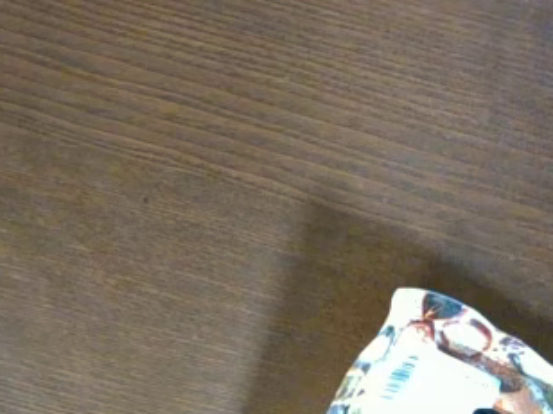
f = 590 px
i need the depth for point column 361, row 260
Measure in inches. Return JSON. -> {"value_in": 10.5}
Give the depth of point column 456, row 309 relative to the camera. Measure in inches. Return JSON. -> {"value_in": 9.8}
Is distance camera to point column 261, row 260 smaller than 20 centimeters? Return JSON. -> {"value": false}
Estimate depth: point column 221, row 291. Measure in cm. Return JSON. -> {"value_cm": 26.0}
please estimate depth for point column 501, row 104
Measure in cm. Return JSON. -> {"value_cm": 26.6}
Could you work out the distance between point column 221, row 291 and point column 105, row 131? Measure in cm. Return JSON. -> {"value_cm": 8.7}
